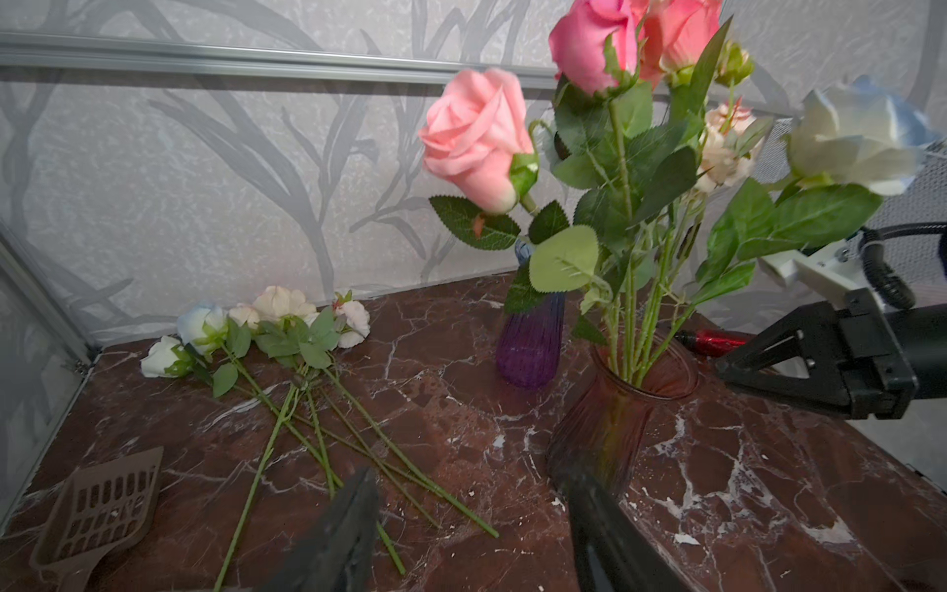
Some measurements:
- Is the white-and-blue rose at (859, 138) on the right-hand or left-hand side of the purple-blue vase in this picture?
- Right
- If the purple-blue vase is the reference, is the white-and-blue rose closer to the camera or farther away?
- Closer
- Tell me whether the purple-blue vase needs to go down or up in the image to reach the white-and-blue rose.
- Up
